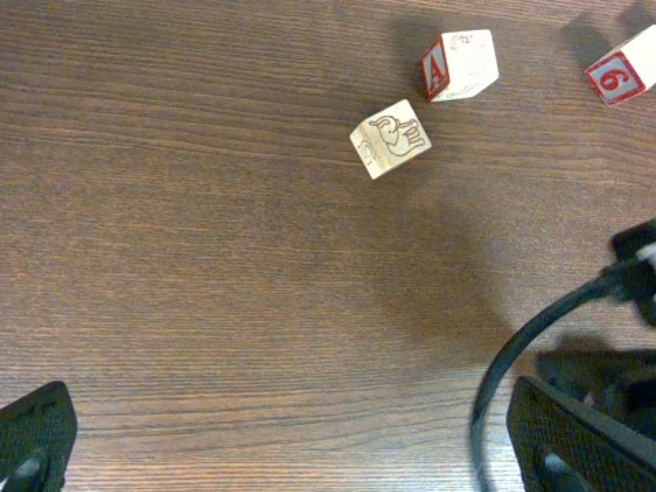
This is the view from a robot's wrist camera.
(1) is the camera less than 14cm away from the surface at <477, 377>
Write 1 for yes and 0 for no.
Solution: 0
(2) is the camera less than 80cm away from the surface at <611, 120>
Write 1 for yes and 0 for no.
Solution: 1
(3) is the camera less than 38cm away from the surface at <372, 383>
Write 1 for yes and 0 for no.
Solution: 1
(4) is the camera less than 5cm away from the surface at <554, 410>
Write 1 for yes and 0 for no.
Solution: 0
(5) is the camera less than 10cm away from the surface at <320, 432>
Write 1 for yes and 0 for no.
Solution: 0
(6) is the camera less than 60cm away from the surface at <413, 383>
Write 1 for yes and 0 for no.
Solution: 1
